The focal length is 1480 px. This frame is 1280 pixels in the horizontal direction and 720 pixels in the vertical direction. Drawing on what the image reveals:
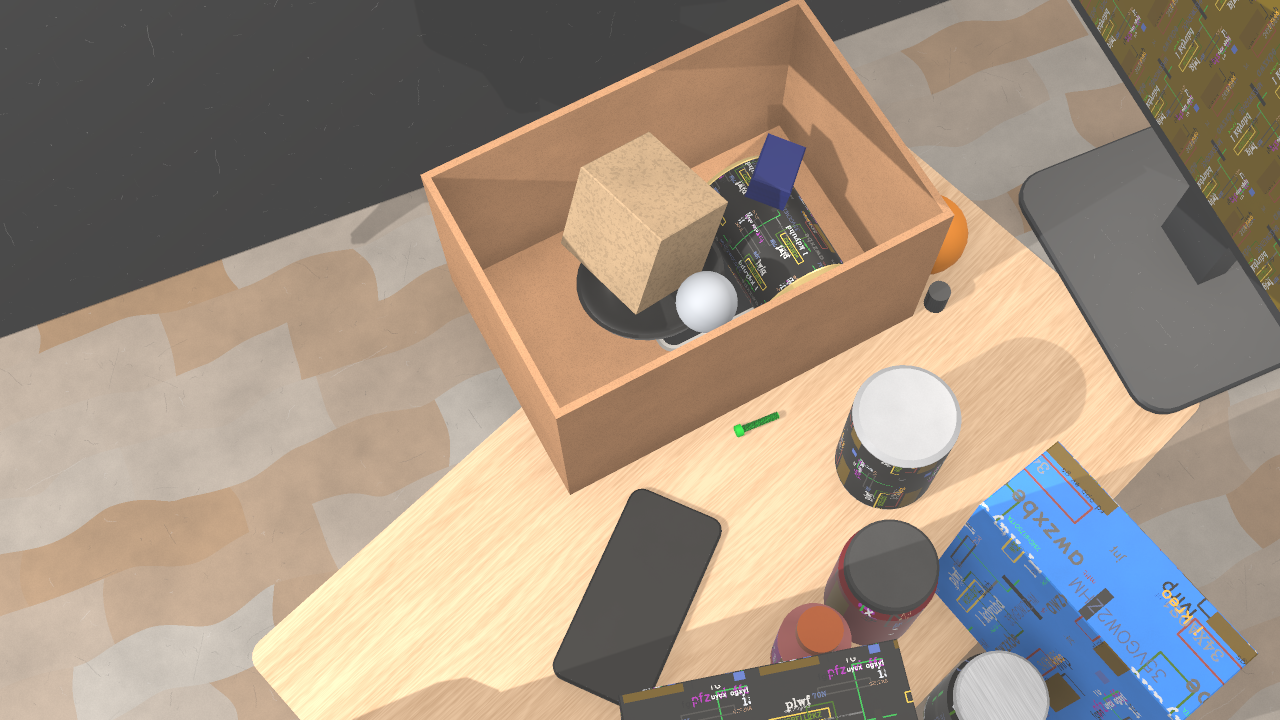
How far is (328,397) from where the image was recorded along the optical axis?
112.5 centimetres

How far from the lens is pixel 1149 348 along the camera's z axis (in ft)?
3.684

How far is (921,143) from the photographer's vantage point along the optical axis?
120.3 cm

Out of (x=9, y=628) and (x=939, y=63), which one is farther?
(x=939, y=63)

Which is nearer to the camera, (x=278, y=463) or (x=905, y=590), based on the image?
(x=905, y=590)

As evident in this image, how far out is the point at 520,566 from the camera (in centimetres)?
107.4

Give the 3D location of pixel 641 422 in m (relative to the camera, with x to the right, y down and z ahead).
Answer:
(0.001, 0.044, 1.031)

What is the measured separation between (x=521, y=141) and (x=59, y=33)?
37.7cm

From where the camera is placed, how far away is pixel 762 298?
1080 mm

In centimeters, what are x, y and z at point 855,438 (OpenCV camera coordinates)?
(14.7, 5.3, 100.6)

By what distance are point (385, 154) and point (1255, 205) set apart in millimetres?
794

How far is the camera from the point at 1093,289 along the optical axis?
114.1 centimetres

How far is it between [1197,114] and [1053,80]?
0.668 feet

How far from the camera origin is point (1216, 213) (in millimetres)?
1060

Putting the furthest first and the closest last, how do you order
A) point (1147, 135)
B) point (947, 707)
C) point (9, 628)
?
point (1147, 135)
point (9, 628)
point (947, 707)

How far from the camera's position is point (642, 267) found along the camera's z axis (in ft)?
3.301

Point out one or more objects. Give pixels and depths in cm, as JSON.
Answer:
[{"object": "box", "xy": [1086, 599], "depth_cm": 86.4}, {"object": "cap", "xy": [937, 296], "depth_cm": 112.6}]

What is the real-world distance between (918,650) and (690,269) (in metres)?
0.316
